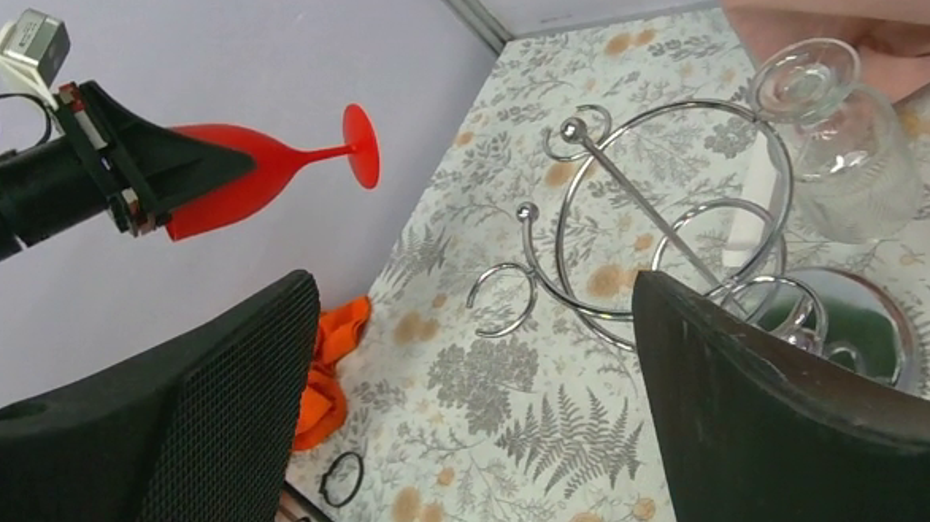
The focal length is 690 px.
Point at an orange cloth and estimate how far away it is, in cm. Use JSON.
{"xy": [345, 321], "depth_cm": 90.5}
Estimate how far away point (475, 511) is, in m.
0.633
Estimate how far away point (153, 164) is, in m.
0.466
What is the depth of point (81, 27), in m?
0.749
